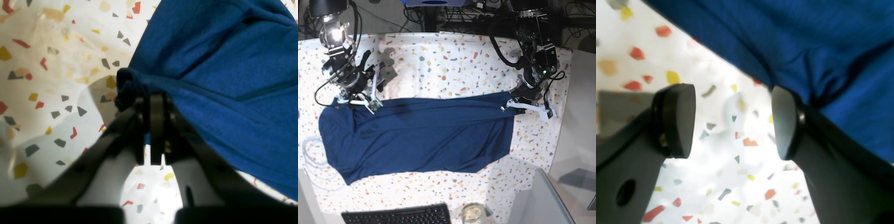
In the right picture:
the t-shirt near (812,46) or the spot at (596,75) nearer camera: the spot at (596,75)
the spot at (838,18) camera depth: 163 millimeters
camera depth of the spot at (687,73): 129 millimeters
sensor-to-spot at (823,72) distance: 170 millimeters
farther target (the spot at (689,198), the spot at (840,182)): the spot at (689,198)
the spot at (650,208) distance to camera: 138 millimeters
